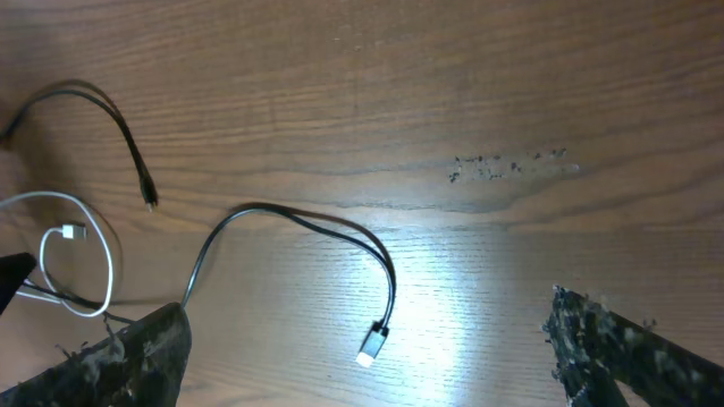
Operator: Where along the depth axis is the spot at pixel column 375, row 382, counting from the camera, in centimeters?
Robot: Estimated at 32.9 cm.
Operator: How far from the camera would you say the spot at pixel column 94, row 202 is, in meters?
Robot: It's 0.368 m away.
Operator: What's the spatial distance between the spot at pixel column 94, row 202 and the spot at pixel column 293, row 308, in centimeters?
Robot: roughly 23.3 cm
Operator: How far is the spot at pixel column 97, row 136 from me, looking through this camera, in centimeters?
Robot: It's 34.0 cm away.
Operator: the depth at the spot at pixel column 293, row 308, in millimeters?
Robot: 331 mm or so.
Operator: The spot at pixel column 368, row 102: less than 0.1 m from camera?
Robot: No.
